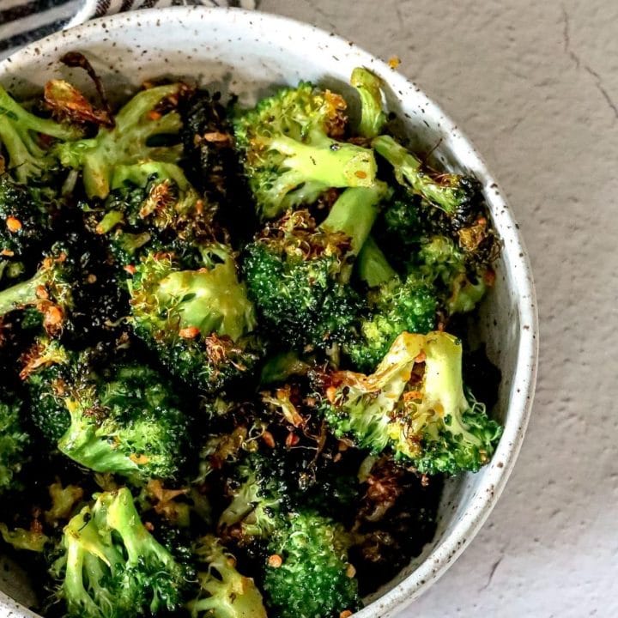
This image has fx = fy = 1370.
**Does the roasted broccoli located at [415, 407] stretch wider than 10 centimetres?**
No.

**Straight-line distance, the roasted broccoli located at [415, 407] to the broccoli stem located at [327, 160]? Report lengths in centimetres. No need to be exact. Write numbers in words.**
Seven centimetres.

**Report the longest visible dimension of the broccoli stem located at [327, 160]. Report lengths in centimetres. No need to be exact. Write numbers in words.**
Three centimetres.

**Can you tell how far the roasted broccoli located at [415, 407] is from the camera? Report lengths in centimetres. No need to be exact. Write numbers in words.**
Thirty-eight centimetres.

